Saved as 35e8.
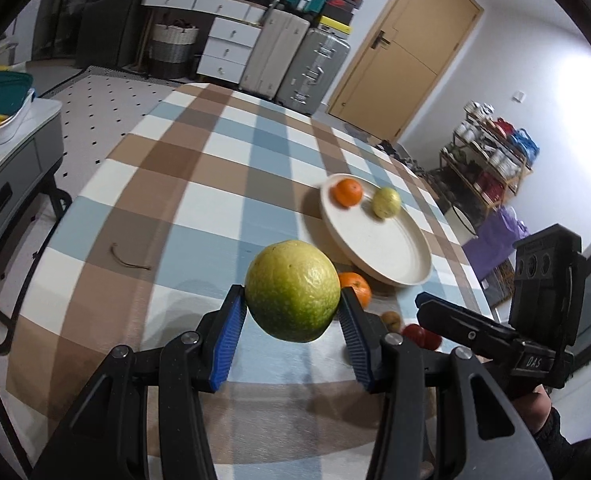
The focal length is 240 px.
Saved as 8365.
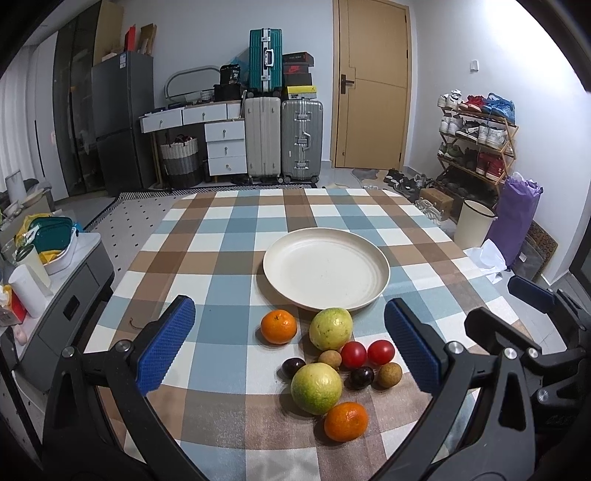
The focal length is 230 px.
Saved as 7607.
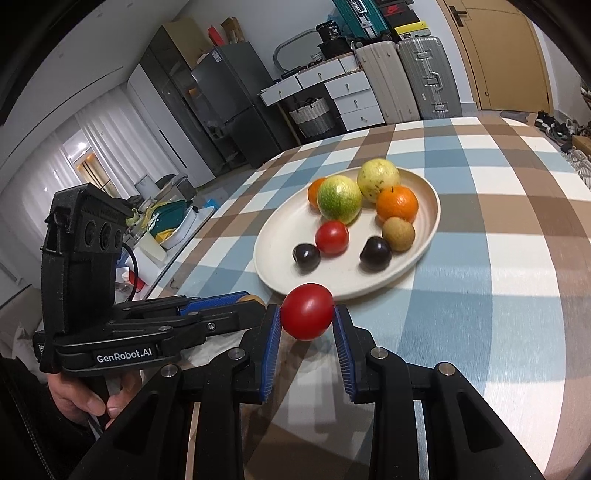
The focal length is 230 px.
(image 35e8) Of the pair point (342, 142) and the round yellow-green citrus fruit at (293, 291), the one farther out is point (342, 142).
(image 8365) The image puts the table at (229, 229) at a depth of 0.52m.
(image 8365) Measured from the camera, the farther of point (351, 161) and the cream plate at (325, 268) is point (351, 161).
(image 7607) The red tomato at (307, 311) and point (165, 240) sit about 0.87m from each other.
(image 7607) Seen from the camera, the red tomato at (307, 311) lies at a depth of 0.12m.
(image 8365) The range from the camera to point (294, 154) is 2.07m.
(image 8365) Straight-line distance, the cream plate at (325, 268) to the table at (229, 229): 0.25m.
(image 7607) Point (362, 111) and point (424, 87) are 0.63m apart.
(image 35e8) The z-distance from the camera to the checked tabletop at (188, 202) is 0.25m.
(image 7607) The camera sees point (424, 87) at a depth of 1.23m.
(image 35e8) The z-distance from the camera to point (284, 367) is 0.19m.
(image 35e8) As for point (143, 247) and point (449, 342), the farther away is point (449, 342).
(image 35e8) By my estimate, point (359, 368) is 0.08m from the camera.
